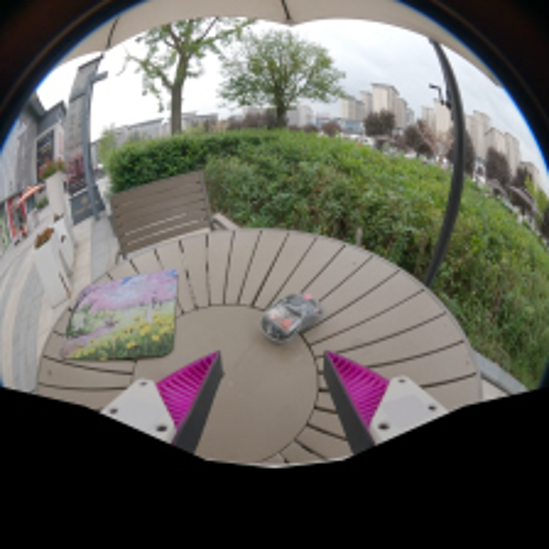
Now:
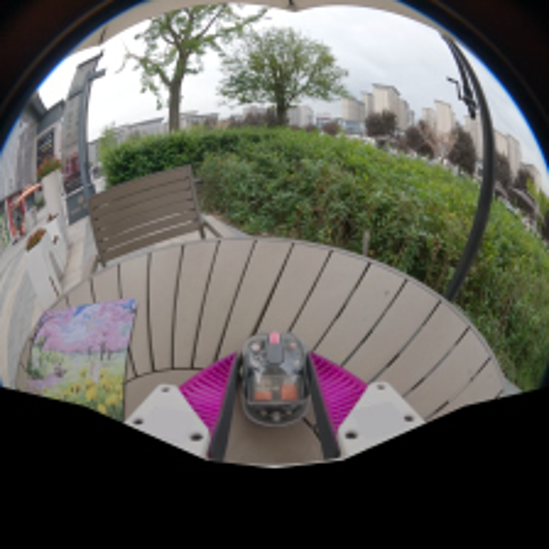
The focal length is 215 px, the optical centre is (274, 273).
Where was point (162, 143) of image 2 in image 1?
[167, 145]
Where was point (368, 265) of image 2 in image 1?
[344, 247]
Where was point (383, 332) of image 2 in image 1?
[348, 286]
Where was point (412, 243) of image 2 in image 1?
[400, 238]
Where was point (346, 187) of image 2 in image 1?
[341, 188]
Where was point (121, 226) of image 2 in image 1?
[141, 223]
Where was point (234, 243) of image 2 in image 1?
[245, 232]
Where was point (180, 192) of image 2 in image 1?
[193, 194]
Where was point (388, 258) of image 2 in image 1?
[379, 252]
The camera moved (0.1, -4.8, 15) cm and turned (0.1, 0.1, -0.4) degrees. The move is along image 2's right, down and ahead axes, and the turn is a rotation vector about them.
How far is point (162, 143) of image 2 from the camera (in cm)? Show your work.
Match in image 1: (167, 145)
Lens distortion: too large to triangulate
Depth by eye ≈ 245.0 cm
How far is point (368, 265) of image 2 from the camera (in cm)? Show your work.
Match in image 1: (344, 247)
Lens distortion: too large to triangulate
Depth by eye ≈ 35.7 cm
